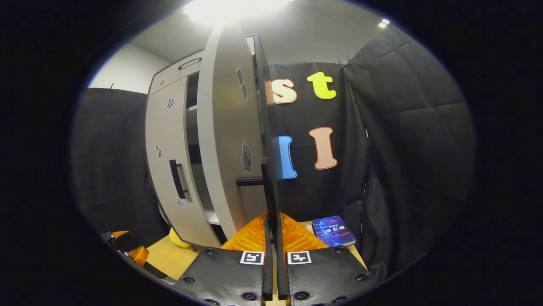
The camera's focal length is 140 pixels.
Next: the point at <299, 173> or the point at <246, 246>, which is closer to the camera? the point at <246, 246>
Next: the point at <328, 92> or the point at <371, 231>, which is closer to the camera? the point at <371, 231>
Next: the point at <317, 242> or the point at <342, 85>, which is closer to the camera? the point at <317, 242>
